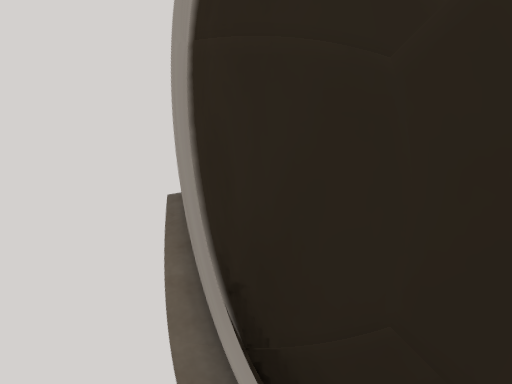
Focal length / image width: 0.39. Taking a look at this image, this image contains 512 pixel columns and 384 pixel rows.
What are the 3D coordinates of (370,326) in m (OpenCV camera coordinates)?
(0.069, 0.081, 0.087)

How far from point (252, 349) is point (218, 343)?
271mm

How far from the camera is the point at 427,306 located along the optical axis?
0.054m

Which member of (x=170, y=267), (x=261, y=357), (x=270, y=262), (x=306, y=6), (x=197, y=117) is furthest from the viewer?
(x=170, y=267)

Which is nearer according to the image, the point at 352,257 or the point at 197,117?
the point at 352,257

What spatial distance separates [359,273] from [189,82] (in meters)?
0.894

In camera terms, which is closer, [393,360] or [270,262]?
[393,360]

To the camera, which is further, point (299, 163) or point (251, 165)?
point (251, 165)

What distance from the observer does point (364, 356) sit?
8.8cm

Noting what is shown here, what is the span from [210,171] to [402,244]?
0.466 m

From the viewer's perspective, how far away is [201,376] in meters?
0.484

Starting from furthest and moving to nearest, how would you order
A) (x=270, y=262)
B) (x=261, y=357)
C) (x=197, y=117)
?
(x=197, y=117) > (x=261, y=357) > (x=270, y=262)

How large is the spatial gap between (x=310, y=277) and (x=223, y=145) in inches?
10.05

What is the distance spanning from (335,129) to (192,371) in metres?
0.858

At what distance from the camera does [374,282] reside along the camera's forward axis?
8.6cm

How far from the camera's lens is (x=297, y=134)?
13.3 centimetres

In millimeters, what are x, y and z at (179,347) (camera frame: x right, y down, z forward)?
(-317, 643, 604)

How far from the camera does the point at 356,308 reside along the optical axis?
0.099 m

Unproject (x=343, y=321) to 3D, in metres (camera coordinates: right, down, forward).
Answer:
(0.062, 0.091, 0.110)

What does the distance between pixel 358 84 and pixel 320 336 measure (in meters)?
0.191

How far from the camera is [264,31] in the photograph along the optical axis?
0.139 meters

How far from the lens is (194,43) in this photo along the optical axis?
0.528m

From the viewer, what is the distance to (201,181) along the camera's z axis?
28.34 inches
